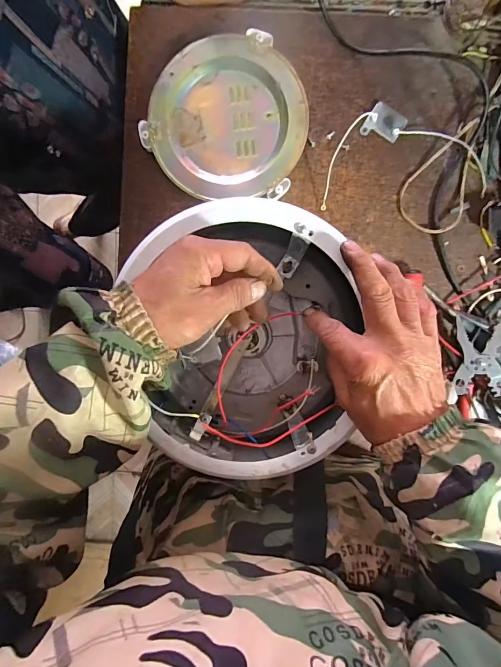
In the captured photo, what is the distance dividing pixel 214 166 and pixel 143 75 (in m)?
0.162

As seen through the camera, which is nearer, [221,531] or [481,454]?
[481,454]

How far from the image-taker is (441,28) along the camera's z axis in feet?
1.568

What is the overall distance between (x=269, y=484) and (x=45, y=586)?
206 millimetres

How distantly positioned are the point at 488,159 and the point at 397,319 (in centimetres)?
35.0

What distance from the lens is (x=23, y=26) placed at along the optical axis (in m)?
0.355

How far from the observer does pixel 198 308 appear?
26.1cm

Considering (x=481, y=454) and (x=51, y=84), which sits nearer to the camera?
(x=481, y=454)

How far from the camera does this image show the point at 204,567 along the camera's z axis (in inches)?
10.19

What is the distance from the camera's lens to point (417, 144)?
49.2 centimetres

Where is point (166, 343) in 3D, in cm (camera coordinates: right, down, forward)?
(-5.8, 0.7, 25.7)

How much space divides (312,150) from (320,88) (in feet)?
0.284

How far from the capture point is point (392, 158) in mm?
496

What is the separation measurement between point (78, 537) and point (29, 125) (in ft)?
1.352

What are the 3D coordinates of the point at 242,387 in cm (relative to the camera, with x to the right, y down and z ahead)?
(-0.8, 5.9, 40.4)

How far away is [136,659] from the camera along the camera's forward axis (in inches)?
6.92

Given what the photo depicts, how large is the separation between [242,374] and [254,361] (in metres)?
0.019

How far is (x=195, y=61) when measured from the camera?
48.1 cm

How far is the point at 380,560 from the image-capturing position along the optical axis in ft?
1.091

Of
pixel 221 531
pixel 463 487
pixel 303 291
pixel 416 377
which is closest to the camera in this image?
pixel 463 487

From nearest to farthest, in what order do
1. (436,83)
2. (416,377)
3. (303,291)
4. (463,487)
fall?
(463,487) → (416,377) → (303,291) → (436,83)

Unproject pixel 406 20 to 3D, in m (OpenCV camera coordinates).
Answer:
(0.204, -0.411, 0.486)

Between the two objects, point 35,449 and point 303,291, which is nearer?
point 35,449
